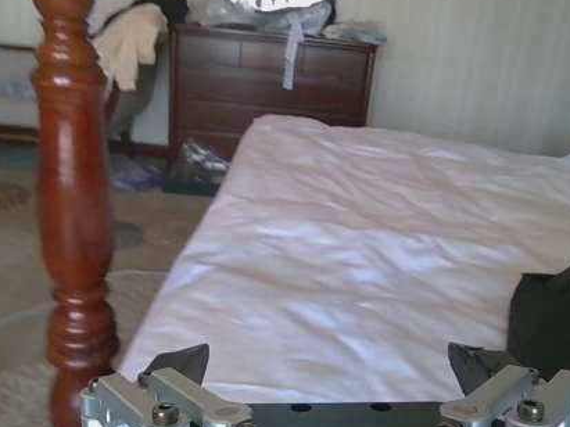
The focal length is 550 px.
**Question:** distance from camera to the spot at pixel <185, 131>?
**Answer:** 3.29 m.

**Question:** closer one? the spot at pixel <147, 186> / the spot at pixel <85, 282>
**Answer:** The spot at pixel <85, 282>.

**Question:** Could you estimate how far the spot at pixel <501, 28> is from the camera?
**Answer:** 3.55 m.

**Question:** Report the depth value at the spot at pixel <370, 262>.
**Answer:** 0.72 m.

**Question:** camera to the spot at pixel <455, 192> distance pls
**Answer:** 1.15 m.

**Question:** If you stretched a string from the spot at pixel <370, 262> straight to the spot at pixel <147, 186>, how long would it be?
**Answer:** 2.53 m.

**Question:** Determine the distance from the spot at pixel <85, 282> to the spot at pixel <455, 192>.
**Answer:** 0.76 m.

